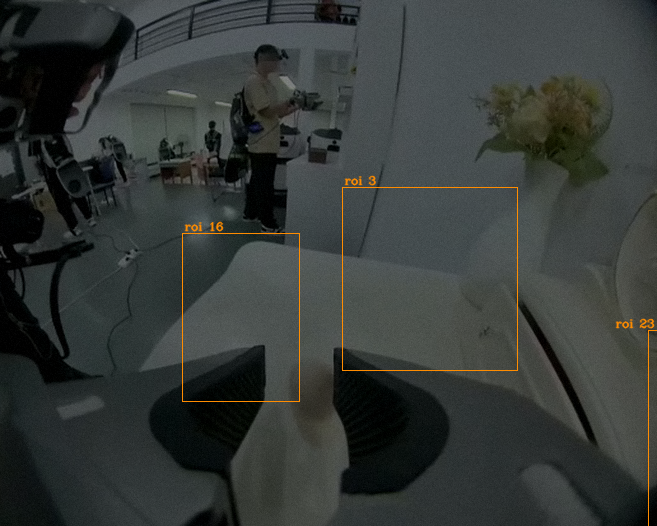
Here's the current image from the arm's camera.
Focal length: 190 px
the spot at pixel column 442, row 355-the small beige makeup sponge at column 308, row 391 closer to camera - the small beige makeup sponge at column 308, row 391
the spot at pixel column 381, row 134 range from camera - 39.5in
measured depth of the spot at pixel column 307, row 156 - 55.1in
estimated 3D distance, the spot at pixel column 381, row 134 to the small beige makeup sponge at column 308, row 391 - 49.7in
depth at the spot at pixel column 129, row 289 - 36.9in
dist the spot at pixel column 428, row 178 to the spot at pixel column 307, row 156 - 43.5in
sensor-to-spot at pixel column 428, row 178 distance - 23.4in
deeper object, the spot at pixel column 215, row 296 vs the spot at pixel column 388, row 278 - the spot at pixel column 388, row 278
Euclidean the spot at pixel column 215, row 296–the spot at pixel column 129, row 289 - 59.4in
